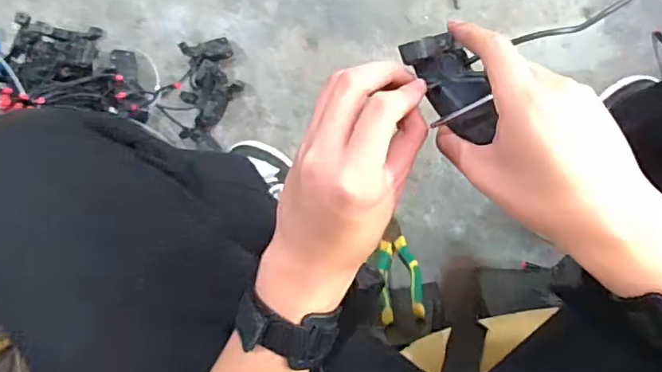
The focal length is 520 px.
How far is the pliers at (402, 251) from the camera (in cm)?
69.8
